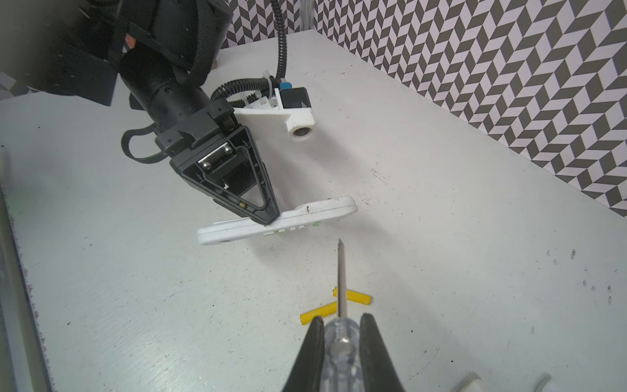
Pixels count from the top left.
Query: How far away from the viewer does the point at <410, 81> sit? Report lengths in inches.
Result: 21.9 in.
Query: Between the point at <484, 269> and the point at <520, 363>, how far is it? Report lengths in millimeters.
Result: 100 mm.
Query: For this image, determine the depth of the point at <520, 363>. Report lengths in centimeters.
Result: 23.6 cm.
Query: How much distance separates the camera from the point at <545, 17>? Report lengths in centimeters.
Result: 35.6 cm.
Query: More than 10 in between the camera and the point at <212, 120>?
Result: No.
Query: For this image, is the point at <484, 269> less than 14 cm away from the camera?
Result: No.
